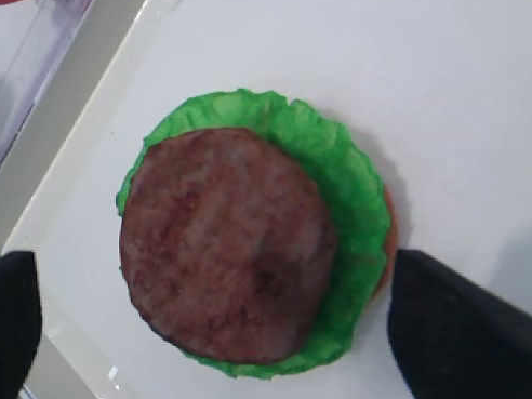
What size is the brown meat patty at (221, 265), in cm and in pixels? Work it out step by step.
True span: about 8.5 cm
Edge pixels: (201, 356), (251, 132)
Span in the image = sqrt((251 - 201)^2 + (356 - 132)^2) = 230 px
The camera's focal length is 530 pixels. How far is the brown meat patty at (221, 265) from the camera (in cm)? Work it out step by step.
Distance = focal length * true span / span in the image = 530 * 8.5 / 230 = 19.6 cm
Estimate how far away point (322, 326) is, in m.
0.199
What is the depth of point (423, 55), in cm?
20.2
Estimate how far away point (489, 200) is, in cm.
19.2
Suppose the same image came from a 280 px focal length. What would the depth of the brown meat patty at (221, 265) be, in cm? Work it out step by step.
Distance = focal length * true span / span in the image = 280 * 8.5 / 230 = 10.3 cm
